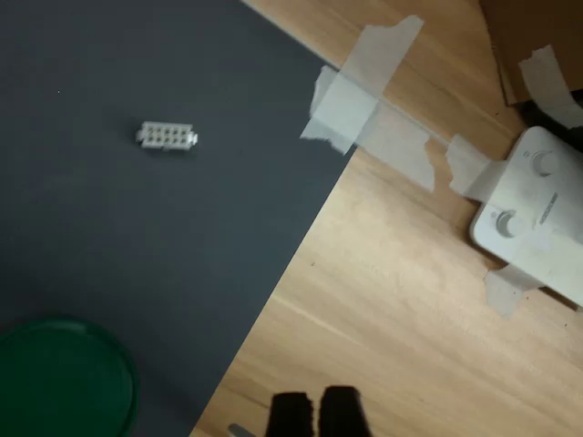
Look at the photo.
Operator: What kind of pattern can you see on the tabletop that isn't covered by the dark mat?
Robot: Wood grain
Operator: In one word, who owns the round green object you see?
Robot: Unknown
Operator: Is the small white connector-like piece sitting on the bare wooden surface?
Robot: No, it's on the dark mat.
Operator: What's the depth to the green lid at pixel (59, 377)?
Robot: 12.0in.
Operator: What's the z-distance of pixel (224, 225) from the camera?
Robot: 12.7in.
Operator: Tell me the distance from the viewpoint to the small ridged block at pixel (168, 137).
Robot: 11.3in.
